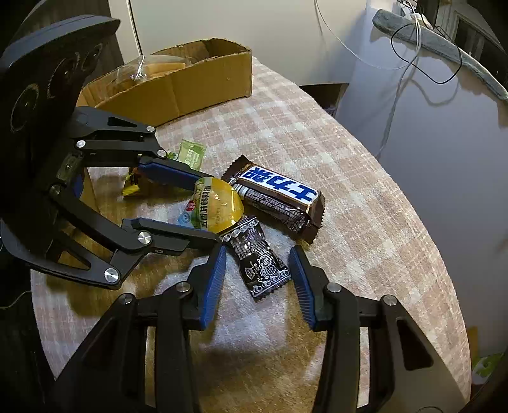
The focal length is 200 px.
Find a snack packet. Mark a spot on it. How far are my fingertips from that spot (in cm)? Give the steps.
Where the fingertips would meet: at (256, 255), depth ≈ 12.9 cm
Snack packet: at (216, 203), depth ≈ 12.5 cm
Forward = object depth - fingertip depth = 12.5 - 12.9 = -0.4 cm
Right of the fingertips ≈ -2.6 cm
Down from the fingertips ≈ -3.5 cm
Total distance = √(forward² + right² + down²) = √((-0.4)² + (-2.6)² + (-3.5)²) = 4.4 cm
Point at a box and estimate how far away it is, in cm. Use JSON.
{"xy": [190, 86], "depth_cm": 18.0}
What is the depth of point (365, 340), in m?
0.091
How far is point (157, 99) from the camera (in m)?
0.172
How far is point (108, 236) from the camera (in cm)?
7.7
